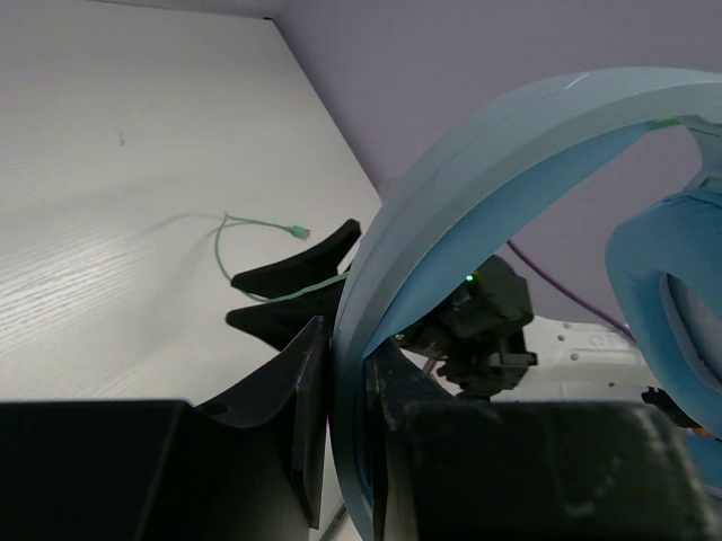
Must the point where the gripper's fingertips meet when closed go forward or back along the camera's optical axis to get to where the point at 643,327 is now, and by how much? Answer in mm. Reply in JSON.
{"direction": "forward", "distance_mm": 30}

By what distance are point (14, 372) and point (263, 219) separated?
351mm

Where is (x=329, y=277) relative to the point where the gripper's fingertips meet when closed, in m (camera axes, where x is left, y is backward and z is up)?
(0.024, -0.242, 0.015)

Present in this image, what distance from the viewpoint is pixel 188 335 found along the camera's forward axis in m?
0.48

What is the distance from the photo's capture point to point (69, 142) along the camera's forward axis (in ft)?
1.53

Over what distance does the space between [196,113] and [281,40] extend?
342 millimetres

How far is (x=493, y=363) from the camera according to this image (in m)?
0.40

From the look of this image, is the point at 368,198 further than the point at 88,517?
Yes

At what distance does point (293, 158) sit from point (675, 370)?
65.8 cm

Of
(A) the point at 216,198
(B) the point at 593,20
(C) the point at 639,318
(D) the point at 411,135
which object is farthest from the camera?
(D) the point at 411,135

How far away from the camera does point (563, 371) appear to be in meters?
0.43

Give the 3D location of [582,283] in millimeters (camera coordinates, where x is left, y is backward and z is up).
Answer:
(-384, -772, -12)

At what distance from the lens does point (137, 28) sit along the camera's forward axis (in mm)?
600

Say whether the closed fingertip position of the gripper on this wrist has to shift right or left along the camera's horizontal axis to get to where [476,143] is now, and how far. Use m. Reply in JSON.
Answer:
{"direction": "right", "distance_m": 0.031}

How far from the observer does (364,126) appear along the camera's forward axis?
2.861ft

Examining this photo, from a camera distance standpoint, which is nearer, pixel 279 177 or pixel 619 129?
pixel 619 129

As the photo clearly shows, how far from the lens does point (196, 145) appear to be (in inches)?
23.48

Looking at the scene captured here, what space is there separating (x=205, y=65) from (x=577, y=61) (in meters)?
0.57

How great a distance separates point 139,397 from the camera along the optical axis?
0.42 metres

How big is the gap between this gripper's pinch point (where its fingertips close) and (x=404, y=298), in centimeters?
4.5

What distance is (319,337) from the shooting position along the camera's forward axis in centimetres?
12.0

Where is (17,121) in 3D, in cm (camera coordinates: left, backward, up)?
(34.8, -43.8, 15.6)

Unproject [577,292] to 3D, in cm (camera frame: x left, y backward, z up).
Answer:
(-37.9, -78.2, -2.8)

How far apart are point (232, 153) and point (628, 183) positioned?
608 mm

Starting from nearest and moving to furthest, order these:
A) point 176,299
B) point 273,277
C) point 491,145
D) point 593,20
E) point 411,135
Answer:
point 491,145, point 273,277, point 176,299, point 593,20, point 411,135

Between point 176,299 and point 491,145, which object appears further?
point 176,299

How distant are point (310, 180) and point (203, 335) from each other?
0.35 metres
